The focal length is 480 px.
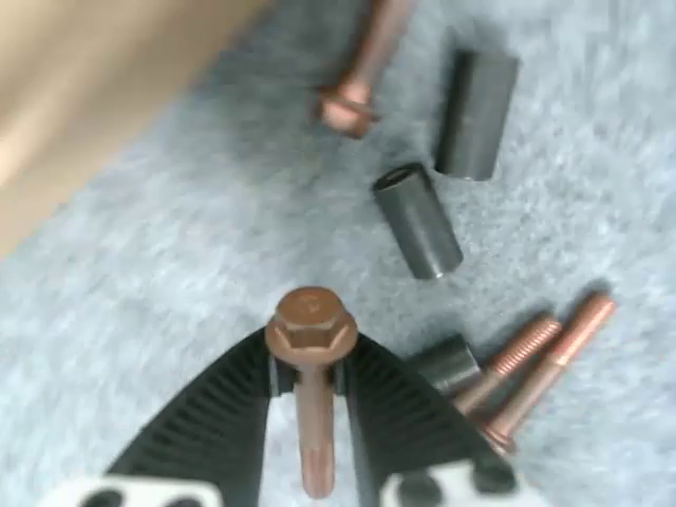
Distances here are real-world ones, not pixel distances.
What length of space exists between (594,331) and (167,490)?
0.483 ft

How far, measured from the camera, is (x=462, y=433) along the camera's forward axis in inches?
3.25

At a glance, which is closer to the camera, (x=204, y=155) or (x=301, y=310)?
(x=301, y=310)

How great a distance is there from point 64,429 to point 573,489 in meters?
0.221

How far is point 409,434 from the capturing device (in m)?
0.084

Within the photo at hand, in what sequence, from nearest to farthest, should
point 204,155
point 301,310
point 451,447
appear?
point 451,447 → point 301,310 → point 204,155

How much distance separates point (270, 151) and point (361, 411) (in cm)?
8.4

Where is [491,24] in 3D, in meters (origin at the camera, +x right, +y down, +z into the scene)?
(0.040, -0.055, 0.118)

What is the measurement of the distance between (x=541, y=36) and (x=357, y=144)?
0.054 metres

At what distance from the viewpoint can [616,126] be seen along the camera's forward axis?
0.130 meters

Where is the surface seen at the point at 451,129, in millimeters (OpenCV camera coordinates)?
(32, -31, 126)

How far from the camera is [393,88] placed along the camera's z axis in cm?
13.1

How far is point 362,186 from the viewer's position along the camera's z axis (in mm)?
150

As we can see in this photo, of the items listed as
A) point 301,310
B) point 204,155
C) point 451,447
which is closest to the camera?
point 451,447

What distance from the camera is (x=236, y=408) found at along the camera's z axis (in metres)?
0.094

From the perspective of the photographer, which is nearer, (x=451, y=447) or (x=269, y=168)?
(x=451, y=447)

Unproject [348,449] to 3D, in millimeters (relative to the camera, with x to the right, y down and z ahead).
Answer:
(8, 84, 200)

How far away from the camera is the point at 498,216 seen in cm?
15.1

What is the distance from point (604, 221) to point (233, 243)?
4.70 inches

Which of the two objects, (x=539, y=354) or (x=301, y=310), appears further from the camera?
(x=539, y=354)

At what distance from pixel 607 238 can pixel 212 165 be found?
12.7 cm

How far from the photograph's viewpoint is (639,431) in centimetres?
19.5

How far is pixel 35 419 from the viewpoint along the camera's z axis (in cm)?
19.9
